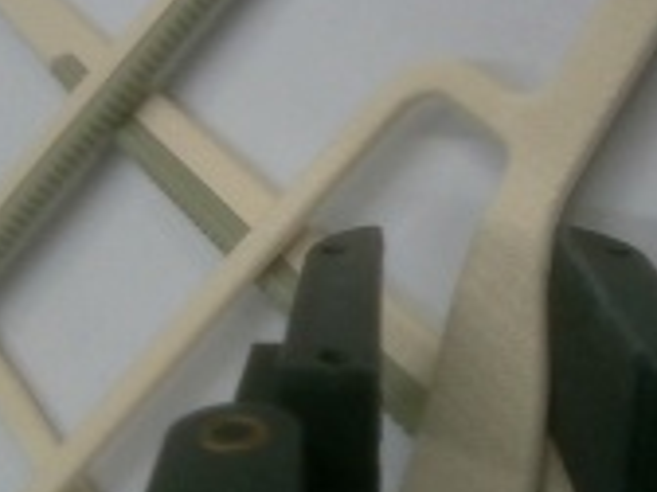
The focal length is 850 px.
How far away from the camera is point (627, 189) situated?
0.337 feet

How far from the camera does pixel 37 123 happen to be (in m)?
0.182

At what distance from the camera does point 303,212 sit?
0.403ft

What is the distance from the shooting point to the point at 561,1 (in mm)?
125

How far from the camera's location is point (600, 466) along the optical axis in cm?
7.6

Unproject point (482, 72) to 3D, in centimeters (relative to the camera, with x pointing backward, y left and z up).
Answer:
(-12.7, -2.3, 2.6)

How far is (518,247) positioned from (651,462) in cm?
3.2

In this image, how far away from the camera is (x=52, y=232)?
6.60 inches

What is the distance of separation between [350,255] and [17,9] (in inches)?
5.47

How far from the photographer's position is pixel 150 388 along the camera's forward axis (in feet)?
0.444

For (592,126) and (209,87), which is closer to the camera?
(592,126)

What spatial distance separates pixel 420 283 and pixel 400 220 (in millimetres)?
18

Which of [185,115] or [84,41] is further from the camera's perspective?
[84,41]

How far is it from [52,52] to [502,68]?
0.342 feet

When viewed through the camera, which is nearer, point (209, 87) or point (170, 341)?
point (170, 341)

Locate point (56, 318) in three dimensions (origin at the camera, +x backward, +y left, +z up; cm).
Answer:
(-15.9, 4.9, -1.3)

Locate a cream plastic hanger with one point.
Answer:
(502, 337)

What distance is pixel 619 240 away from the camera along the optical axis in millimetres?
98
